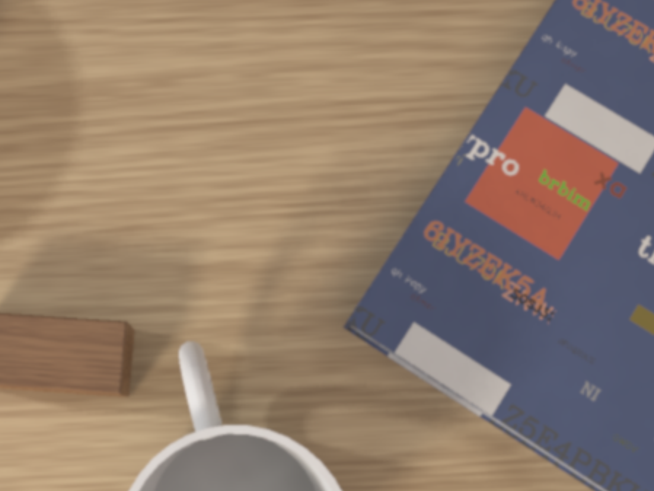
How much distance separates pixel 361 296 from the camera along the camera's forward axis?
1.440ft

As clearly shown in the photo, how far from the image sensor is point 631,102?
450 millimetres

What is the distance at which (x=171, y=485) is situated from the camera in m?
0.408

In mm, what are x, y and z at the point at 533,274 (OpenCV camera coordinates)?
(94, 14, 428)

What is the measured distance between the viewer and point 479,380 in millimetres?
416

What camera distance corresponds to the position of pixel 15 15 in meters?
0.450

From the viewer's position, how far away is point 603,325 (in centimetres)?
42.7

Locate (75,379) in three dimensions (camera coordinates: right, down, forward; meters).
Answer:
(-0.110, 0.059, 0.383)

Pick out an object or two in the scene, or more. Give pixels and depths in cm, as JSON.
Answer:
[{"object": "book", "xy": [618, 228], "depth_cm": 43.7}]

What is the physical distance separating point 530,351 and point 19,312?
239 mm

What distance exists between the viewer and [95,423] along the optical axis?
16.28 inches

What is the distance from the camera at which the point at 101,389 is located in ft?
1.258
